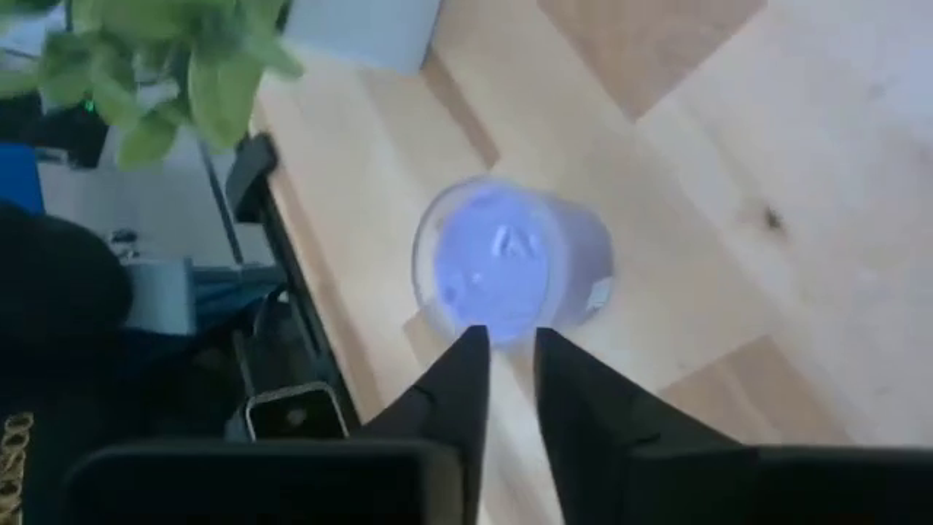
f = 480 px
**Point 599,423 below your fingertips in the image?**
yes

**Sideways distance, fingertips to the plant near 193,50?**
left 75 mm

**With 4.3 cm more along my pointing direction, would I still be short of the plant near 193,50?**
no

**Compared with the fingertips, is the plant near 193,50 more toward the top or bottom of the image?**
top

